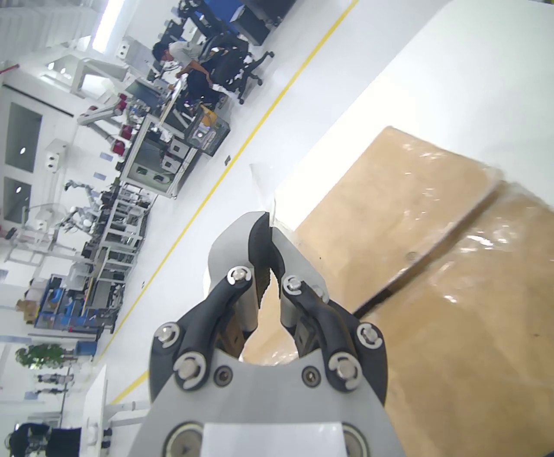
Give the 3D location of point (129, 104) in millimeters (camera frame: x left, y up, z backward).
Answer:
(2027, 1798, -2845)

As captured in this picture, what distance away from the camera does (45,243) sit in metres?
4.297

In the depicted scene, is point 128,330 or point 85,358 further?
point 85,358

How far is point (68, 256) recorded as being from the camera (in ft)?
14.501

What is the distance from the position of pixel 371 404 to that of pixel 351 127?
1.643 feet

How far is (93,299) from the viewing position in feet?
13.818

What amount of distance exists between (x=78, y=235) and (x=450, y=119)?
6443 mm

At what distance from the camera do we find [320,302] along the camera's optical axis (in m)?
0.084

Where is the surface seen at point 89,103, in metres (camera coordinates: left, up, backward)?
(5.177, 3.637, -5.529)

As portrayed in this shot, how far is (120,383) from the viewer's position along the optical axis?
286.8cm

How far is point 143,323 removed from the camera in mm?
2880

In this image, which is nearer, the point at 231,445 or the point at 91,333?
the point at 231,445

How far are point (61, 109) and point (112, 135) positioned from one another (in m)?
4.412

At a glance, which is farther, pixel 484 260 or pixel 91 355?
pixel 91 355

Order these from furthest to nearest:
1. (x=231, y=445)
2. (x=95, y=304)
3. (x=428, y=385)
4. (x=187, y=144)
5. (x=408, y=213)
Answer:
(x=95, y=304)
(x=187, y=144)
(x=408, y=213)
(x=428, y=385)
(x=231, y=445)

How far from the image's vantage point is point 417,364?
0.132m

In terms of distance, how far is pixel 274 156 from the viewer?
1.762 metres

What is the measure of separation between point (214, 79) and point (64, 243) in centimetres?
514.6

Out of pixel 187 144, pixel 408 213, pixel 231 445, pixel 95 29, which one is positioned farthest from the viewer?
pixel 95 29

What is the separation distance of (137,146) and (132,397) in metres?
3.334

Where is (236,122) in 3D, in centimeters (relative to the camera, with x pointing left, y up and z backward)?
(42.5, 136.5, -260.6)

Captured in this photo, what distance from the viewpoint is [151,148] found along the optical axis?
3.206 m

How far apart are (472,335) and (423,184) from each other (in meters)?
0.113
